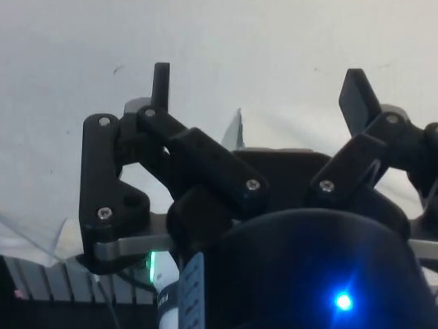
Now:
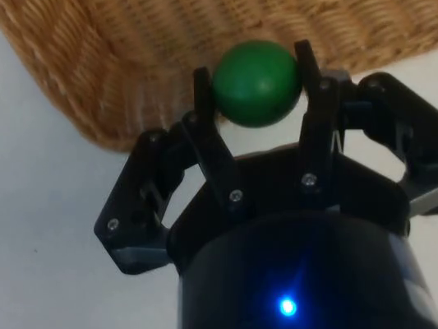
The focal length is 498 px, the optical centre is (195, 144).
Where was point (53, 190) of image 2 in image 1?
out of view
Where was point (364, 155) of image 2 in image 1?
out of view
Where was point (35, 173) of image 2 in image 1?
out of view
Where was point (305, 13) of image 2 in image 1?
out of view
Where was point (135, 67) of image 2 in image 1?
out of view
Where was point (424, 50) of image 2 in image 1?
out of view
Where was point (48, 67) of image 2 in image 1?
out of view
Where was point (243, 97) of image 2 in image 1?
out of view
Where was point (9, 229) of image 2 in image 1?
out of view
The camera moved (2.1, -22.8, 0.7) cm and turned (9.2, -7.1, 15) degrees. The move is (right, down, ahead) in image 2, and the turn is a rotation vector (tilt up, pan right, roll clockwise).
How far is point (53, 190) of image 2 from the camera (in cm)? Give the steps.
In image 1: out of view, so can't triangulate
Estimated depth ≈ 42.3 cm
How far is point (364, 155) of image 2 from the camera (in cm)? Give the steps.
In image 1: out of view, so can't triangulate
Estimated depth ≈ 41.5 cm
